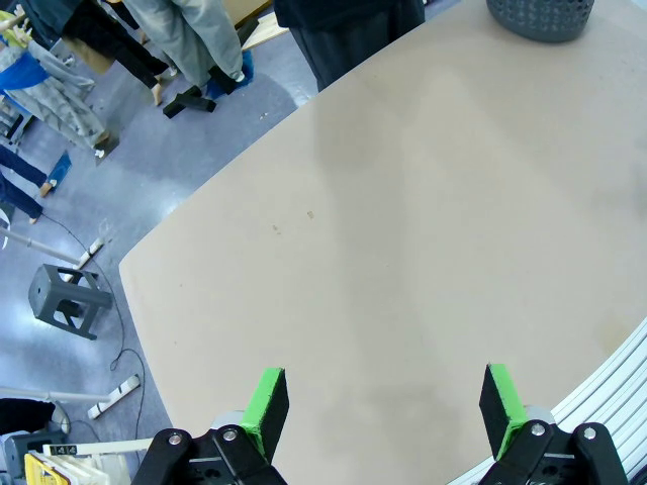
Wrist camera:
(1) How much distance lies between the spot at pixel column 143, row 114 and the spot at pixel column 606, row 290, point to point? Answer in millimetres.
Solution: 2765 millimetres.
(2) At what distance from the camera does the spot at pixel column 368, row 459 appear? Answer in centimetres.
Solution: 40.1 centimetres.
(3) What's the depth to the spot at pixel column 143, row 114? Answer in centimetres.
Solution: 232.2 centimetres.
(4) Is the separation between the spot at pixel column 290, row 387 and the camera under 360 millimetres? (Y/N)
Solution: N.
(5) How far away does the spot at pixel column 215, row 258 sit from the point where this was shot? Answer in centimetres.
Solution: 56.9 centimetres.
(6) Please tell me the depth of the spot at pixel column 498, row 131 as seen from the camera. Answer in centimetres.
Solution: 46.1 centimetres.
